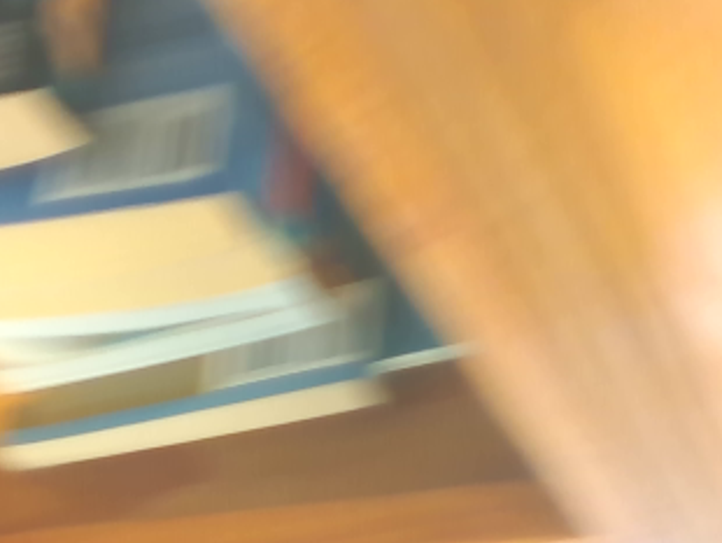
1. Using depth, how far is the point at x=536, y=376 from the point at x=26, y=276? Report lengths in cm. Roughly is fine. Number only.
18
2. Which sits in front relative to the camera, the point at x=378, y=182 or the point at x=68, y=301?
point at x=378, y=182
3. The point at x=26, y=276 vs the point at x=75, y=399: is the first one farther from the camera? True or false?
false
4. How much farther off is the point at x=10, y=122 than the point at x=536, y=376? Report lengths in cm. Roughly is fine. Number only.
8
5. what depth is the point at x=29, y=250 at
Report lengths in cm. Roughly is fine. Number only.
39
6. The point at x=29, y=250 and the point at x=75, y=399: distance? Report lengths in cm. Roughly is fine. Number only.
9
